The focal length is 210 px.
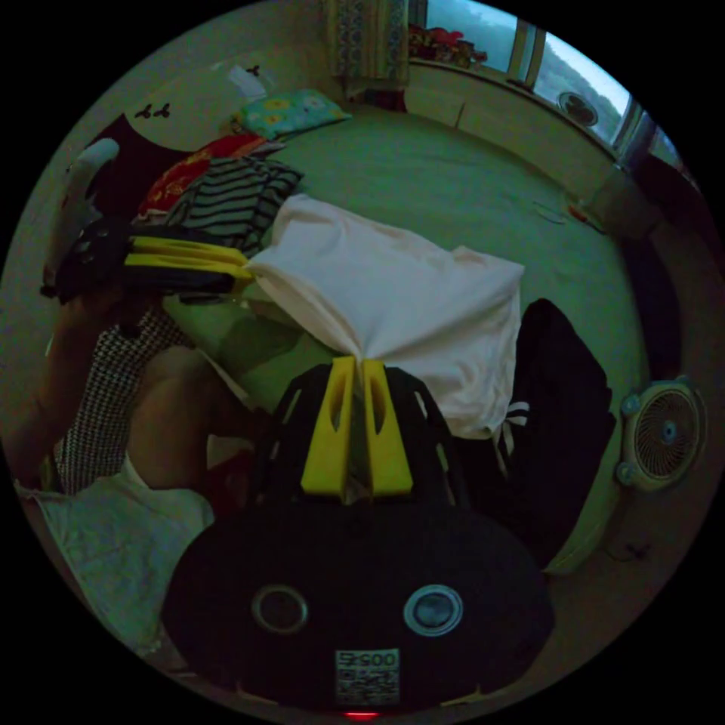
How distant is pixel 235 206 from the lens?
0.41 meters

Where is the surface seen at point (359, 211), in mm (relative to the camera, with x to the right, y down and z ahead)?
(-11, -424, 483)

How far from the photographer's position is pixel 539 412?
0.907ft

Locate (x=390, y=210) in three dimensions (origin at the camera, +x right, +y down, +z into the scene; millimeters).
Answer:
(71, -429, 480)

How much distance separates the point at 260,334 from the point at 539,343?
0.56 m

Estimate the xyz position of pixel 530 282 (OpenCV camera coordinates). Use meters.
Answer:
(0.456, -0.234, 0.445)

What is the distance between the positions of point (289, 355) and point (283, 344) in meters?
0.03

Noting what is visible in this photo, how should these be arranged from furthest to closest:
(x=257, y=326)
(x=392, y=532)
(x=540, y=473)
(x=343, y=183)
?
(x=343, y=183) → (x=257, y=326) → (x=540, y=473) → (x=392, y=532)

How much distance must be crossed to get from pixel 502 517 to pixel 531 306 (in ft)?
1.49

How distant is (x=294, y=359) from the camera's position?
40.0cm

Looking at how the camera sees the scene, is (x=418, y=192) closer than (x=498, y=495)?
No

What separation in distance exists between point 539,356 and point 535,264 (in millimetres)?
386

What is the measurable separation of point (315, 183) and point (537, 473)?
0.95 m

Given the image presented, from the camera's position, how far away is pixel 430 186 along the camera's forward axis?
21.10 inches

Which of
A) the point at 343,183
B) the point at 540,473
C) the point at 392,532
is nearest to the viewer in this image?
the point at 392,532

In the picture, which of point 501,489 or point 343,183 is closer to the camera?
point 501,489

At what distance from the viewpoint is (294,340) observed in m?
0.41

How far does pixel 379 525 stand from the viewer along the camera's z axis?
4.6 cm

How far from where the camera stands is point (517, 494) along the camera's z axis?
0.27 metres

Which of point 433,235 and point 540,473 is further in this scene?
point 433,235

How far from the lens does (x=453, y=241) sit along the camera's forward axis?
458 mm

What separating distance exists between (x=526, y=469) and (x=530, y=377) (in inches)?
6.25

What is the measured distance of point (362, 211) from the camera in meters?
0.48
